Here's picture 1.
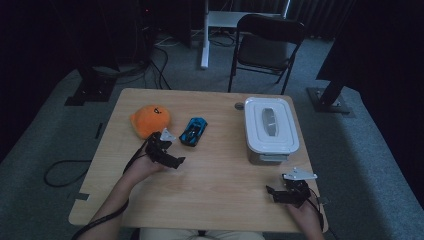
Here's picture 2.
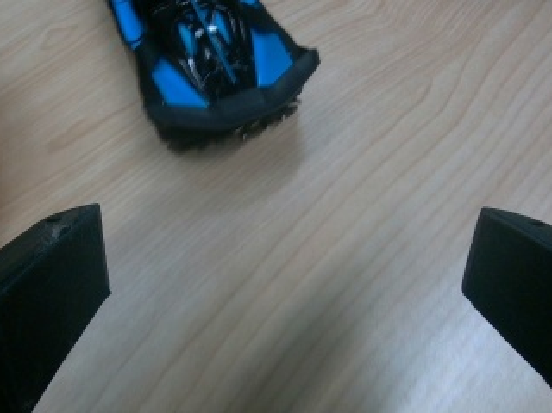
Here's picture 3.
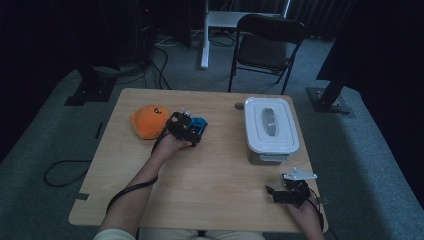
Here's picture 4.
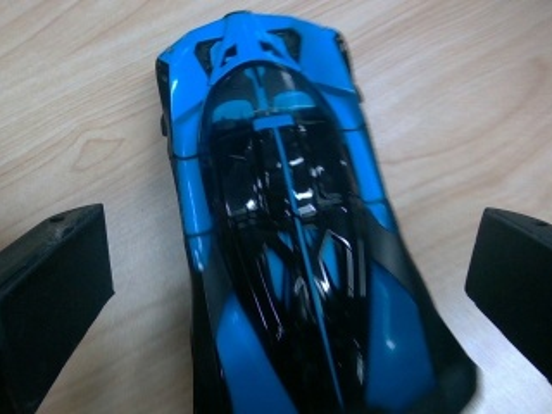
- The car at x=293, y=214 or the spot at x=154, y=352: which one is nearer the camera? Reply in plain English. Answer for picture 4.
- Of the spot at x=154, y=352 and the car at x=293, y=214, the one nearer the lens is the car at x=293, y=214.
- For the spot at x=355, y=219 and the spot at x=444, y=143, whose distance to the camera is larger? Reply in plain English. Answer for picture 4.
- Between the spot at x=355, y=219 and the spot at x=444, y=143, the more distant from the lens is the spot at x=444, y=143.
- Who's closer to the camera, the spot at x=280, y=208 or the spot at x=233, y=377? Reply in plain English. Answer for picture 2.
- Comparing the spot at x=280, y=208 and the spot at x=233, y=377, the smaller distance from the camera belongs to the spot at x=233, y=377.
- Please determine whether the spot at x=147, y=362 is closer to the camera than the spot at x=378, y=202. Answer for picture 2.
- Yep
